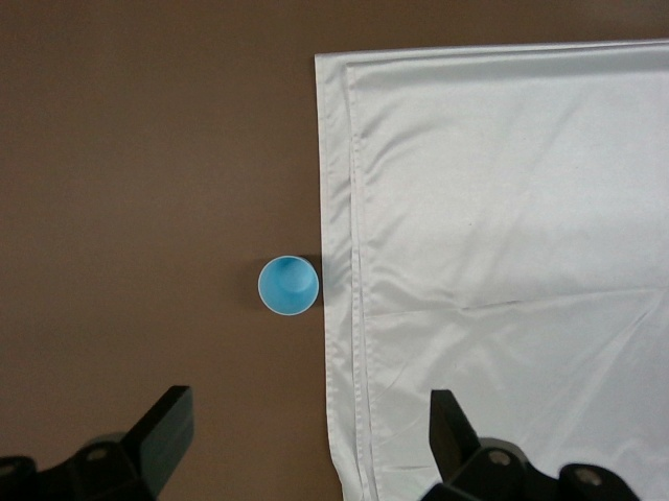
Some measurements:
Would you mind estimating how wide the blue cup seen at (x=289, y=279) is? around 8.6cm
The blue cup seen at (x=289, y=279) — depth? around 59.4cm
